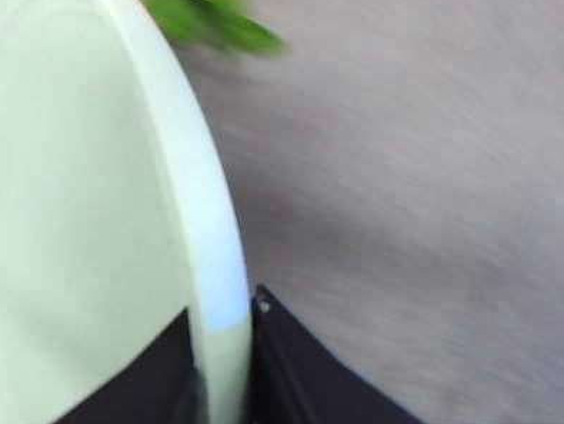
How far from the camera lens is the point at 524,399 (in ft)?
0.940

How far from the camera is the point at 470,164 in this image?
1.013 ft

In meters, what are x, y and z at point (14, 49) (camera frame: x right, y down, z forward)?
(-0.082, -0.050, 0.192)

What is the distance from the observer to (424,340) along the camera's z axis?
297 mm

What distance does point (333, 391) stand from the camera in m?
0.090

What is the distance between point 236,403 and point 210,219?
3.0 cm

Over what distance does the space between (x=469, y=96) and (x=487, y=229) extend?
6.5 cm

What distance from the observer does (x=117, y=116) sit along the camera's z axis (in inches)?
6.36

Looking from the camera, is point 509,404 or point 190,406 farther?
point 509,404

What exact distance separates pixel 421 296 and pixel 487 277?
0.097ft

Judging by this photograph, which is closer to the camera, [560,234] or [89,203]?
[89,203]

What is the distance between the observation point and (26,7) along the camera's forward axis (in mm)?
180

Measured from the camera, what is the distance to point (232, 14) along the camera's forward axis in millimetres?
338

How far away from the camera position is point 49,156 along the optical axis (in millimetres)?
192

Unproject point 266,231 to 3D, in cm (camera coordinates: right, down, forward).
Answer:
(-0.8, 1.0, 32.7)

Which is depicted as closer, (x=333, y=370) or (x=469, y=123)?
(x=333, y=370)

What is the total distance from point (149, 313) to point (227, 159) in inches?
7.25

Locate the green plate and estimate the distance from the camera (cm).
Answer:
(39, 204), 20.1 cm
